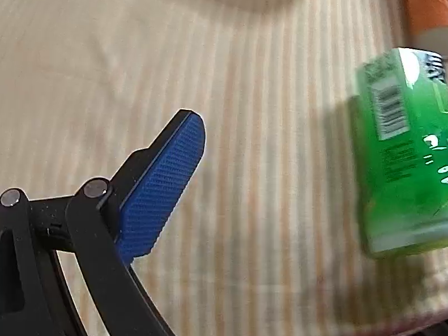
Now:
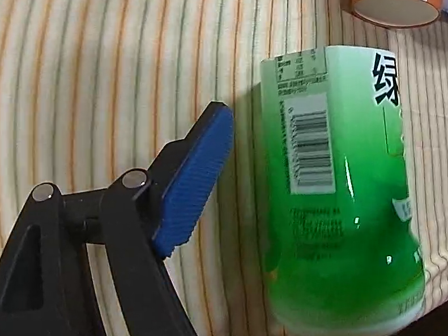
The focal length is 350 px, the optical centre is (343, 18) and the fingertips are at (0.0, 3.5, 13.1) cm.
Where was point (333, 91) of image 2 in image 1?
[400, 73]
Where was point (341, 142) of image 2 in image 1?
[410, 103]
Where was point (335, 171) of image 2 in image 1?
[408, 120]
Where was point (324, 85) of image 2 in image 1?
[394, 71]
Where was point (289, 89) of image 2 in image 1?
[373, 78]
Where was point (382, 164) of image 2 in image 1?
[439, 116]
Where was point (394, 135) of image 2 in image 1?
[445, 99]
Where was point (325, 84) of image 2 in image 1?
[395, 70]
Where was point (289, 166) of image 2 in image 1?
[377, 124]
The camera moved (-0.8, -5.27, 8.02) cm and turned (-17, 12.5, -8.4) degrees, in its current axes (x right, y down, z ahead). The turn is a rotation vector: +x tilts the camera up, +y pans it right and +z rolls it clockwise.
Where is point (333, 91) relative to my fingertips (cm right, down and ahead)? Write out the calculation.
Same point in image 1: (400, 73)
Lens distortion: small
With the camera's turn undone = (400, 73) rotated by (17, -12.5, 8.4) degrees = (322, -30)
Disparity in y = -30 - 91 = -121 px
Pixels from centre = -30 - 18 = -48 px
Depth = (focal length * move down - pixels from centre * move ahead) / disparity = (350 * (-5.27) - (-48) * 8.02) / (-121) = (-1844.5 - (-384.96)) / (-121) = -1459.54 / (-121) = 12.1 cm
Right of the camera = (x - centre x) * depth / focal length = (333 - 343) * 12.1 / 350 = -0.3 cm
Down from the camera = (y - centre y) * depth / focal length = (91 - 18) * 12.1 / 350 = 2.5 cm
From the fingertips = (right, down, depth) - fingertips = (-0.3, 2.5, 12.1) - (0.0, 3.5, 13.1) = (-0.3, -1.0, -1.0) cm
Between the fingers? maybe
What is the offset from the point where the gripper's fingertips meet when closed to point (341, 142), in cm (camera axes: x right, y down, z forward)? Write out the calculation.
Same point in image 1: (410, 103)
Lens distortion: small
With the camera's turn undone = (410, 103) rotated by (17, -12.5, 8.4) degrees = (327, 0)
Disparity in y = 0 - 142 = -142 px
Pixels from centre = 0 - 18 = -18 px
Depth = (focal length * move down - pixels from centre * move ahead) / disparity = (350 * (-5.27) - (-18) * 8.02) / (-142) = (-1844.5 - (-144.36)) / (-142) = -1700.14 / (-142) = 12.0 cm
Right of the camera: about -0.1 cm
Down from the camera: about 4.5 cm
From the fingertips = (right, down, depth) - fingertips = (-0.1, 4.5, 12.0) - (0.0, 3.5, 13.1) = (-0.1, 1.0, -1.1) cm
Between the fingers? yes
